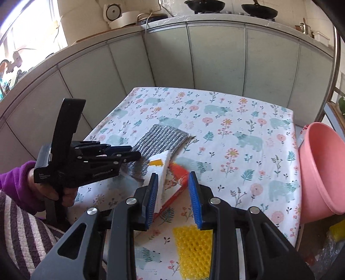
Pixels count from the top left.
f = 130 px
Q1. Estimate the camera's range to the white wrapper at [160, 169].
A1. 18.1 cm

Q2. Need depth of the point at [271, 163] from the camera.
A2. 18.8 cm

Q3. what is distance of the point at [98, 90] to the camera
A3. 66.1 cm

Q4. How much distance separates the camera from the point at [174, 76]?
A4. 101.0 cm

